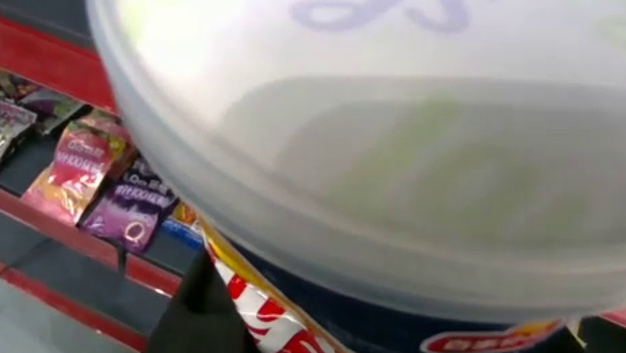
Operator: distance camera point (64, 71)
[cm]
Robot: I'd estimate 32.2 cm.
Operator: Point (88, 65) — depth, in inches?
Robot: 12.4 in, roughly.
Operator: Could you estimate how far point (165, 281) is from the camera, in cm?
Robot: I'd estimate 65.9 cm.
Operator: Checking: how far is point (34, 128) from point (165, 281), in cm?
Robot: About 37.6 cm, straight-line.
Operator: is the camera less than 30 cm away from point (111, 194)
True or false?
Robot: False.
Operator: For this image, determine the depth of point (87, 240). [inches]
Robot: About 26.9 in.
